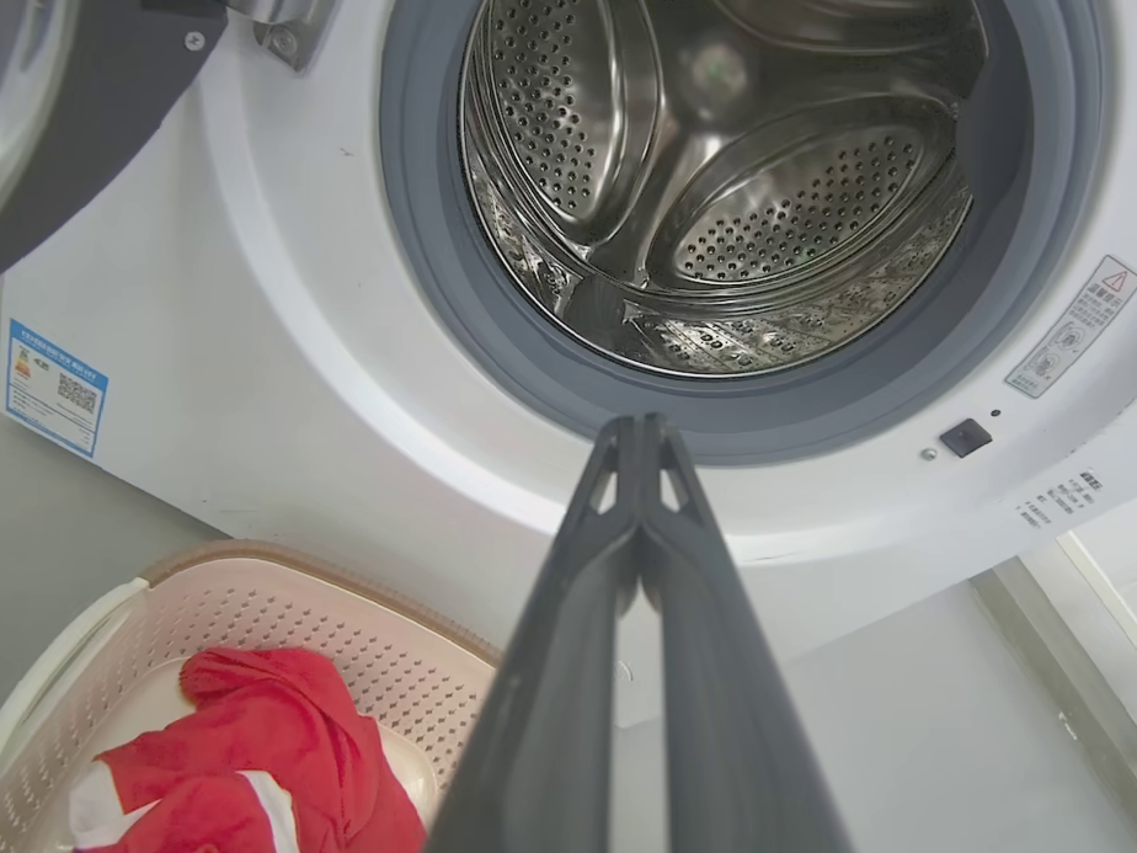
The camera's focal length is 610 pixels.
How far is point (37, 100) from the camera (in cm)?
19.6
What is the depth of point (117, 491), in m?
0.47
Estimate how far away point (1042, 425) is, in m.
0.35
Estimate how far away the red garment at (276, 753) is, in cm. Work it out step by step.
True span ≈ 16.4 cm
Endpoints: (105, 753), (382, 753)
Span in pixels = 382 - 105 = 277 px
Distance from the camera = focal length * true span / span in pixels = 610 * 16.4 / 277 = 36.1 cm
